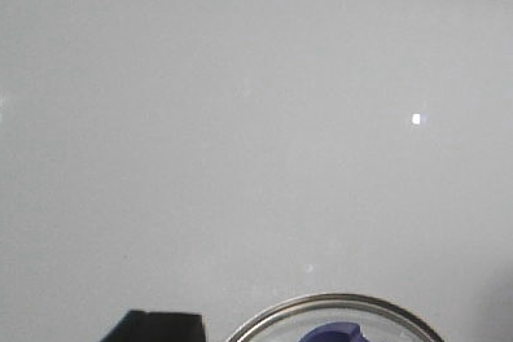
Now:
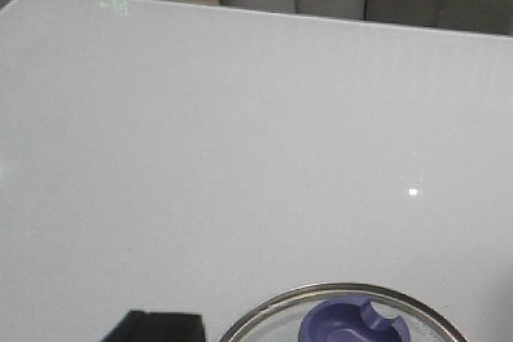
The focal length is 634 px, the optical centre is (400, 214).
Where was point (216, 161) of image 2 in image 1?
[207, 152]
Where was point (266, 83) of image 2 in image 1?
[257, 58]
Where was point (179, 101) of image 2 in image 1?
[168, 82]
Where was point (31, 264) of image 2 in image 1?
[26, 274]
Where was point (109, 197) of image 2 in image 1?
[100, 197]
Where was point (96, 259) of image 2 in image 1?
[90, 267]
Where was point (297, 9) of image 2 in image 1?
out of view
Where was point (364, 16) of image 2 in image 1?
out of view
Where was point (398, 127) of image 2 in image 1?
[392, 108]
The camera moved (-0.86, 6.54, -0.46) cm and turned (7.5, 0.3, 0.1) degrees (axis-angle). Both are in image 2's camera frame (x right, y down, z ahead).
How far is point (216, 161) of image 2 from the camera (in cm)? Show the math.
In image 1: (207, 152)
Lens distortion: small
Corrected for the turn = (207, 152) rotated by (-7.5, -0.3, -0.1) degrees = (204, 236)
Shift in y = 236 - 161 = 75 px
Pixels from centre = 236 - 214 = 22 px
Depth = (focal length * move down - pixels from centre * move ahead) / shift = (634 * 6.54 - 22 * (-0.46)) / 75 = (4146.36 - (-10.12)) / 75 = 4156.48 / 75 = 55.4 cm
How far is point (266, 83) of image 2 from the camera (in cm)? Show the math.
In image 1: (257, 58)
Lens distortion: small
Corrected for the turn = (257, 58) rotated by (-7.5, -0.3, -0.1) degrees = (257, 144)
Shift in y = 144 - 83 = 61 px
Pixels from centre = 144 - 214 = -70 px
Depth = (focal length * move down - pixels from centre * move ahead) / shift = (634 * 6.54 - (-70) * (-0.46)) / 61 = (4146.36 - 32.2) / 61 = 4114.16 / 61 = 67.4 cm
